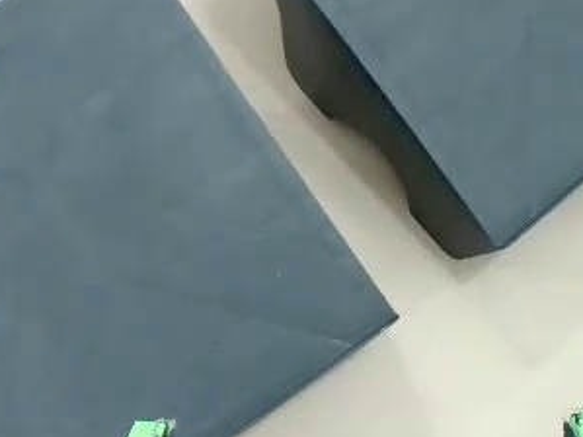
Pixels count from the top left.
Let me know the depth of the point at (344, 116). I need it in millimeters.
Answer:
423
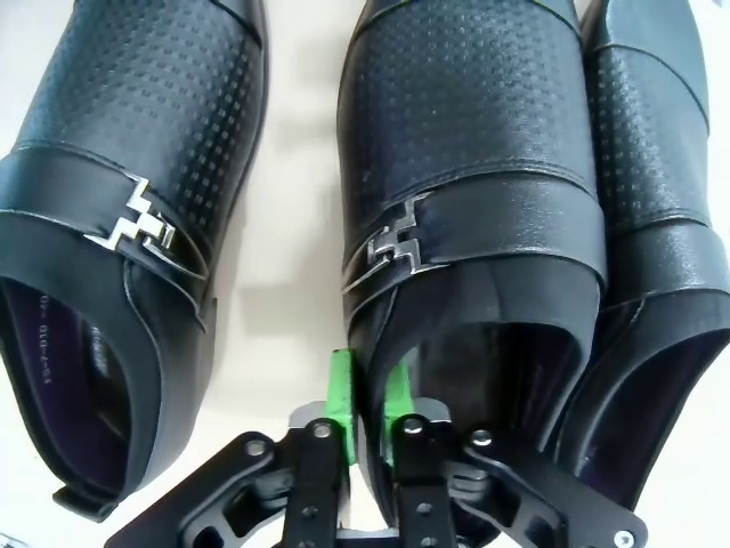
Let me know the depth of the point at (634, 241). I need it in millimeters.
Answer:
114
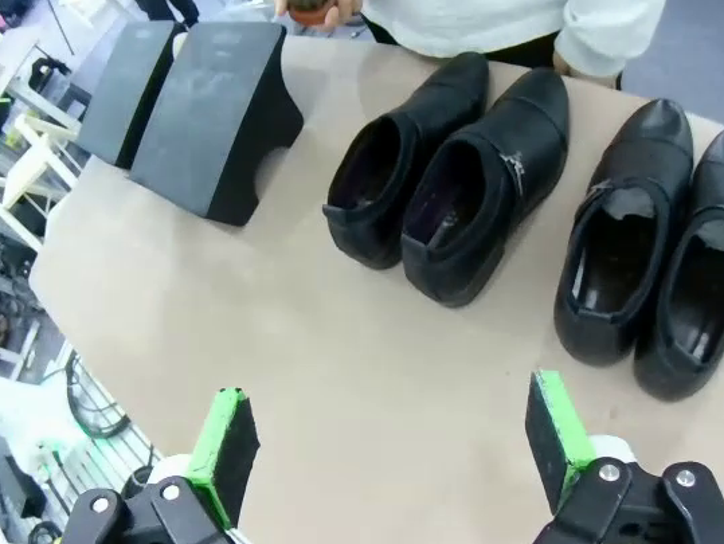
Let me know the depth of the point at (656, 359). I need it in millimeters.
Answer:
287
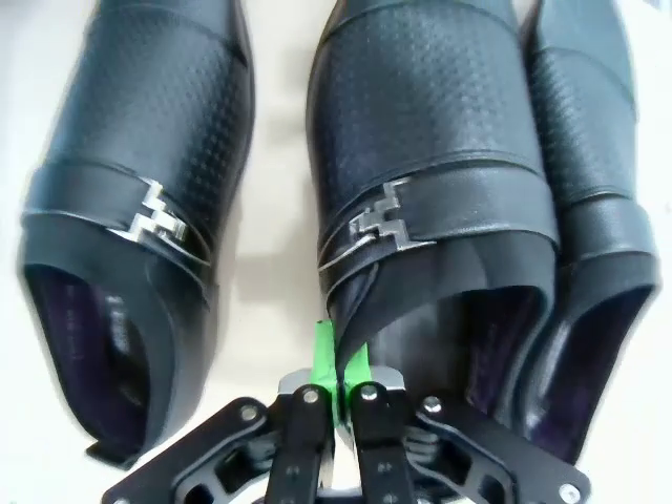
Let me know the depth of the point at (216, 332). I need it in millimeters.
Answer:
222
